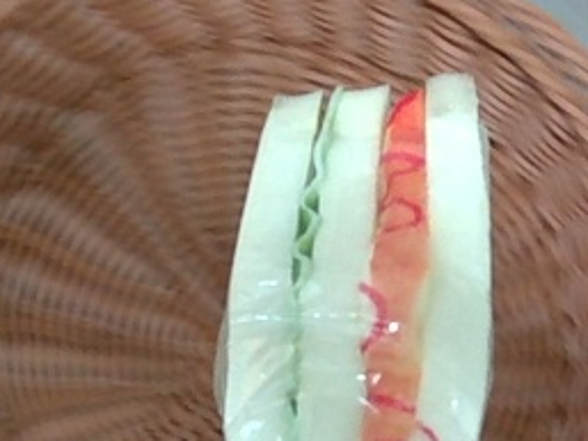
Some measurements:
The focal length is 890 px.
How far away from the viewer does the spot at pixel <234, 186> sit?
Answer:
32.3 centimetres
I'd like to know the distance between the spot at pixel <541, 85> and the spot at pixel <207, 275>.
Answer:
13.9 centimetres
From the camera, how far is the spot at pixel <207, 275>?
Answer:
32.8 centimetres
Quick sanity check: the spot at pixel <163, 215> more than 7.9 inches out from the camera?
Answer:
yes
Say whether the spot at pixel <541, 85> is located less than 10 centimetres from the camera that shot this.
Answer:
no
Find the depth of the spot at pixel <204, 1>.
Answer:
29.7 centimetres
